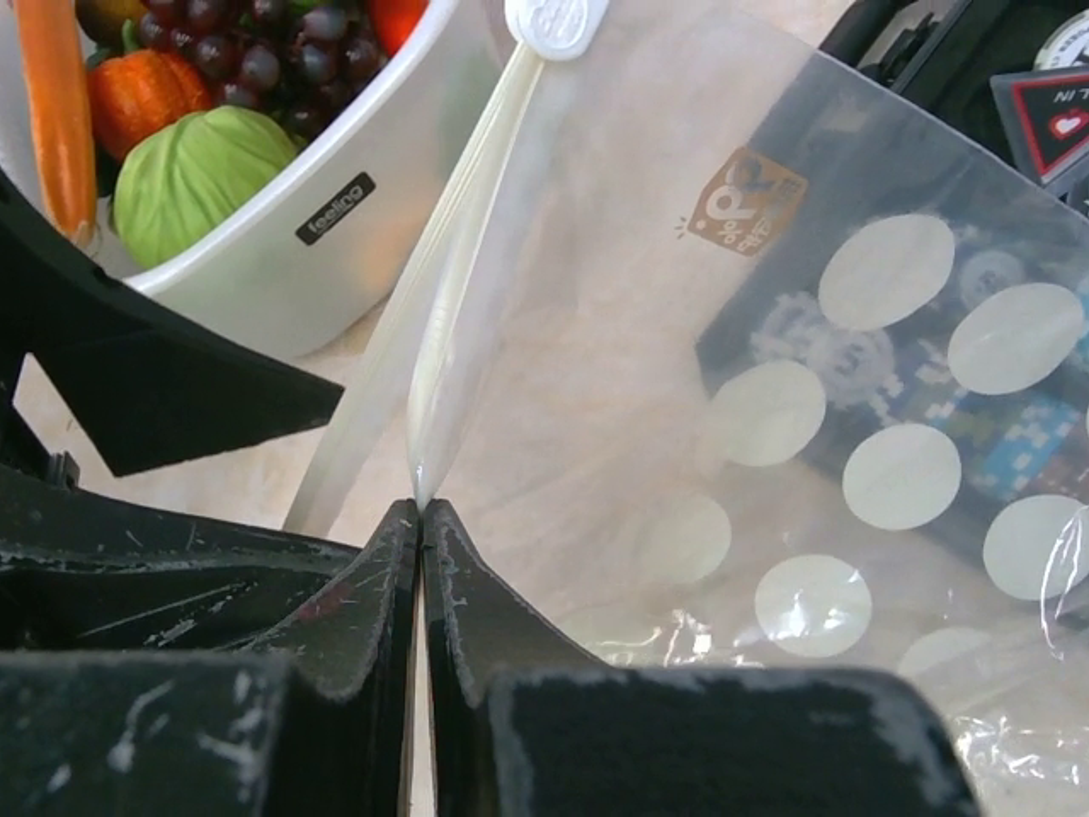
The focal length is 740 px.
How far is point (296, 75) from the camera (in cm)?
38.3
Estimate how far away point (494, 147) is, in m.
0.14
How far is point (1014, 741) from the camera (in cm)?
26.1
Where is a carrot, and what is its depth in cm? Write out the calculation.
Location: (53, 67)
Edge pixels: (32, 126), (89, 118)
Size in the image = √((89 − 32)² + (126 − 118)²) = 58 px
Physical size ≈ 2.6 cm
Depth = focal length × physical size ÷ size in the image = 740 × 2.6 ÷ 58 = 33.2 cm
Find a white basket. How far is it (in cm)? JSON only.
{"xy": [274, 290], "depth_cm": 37.8}
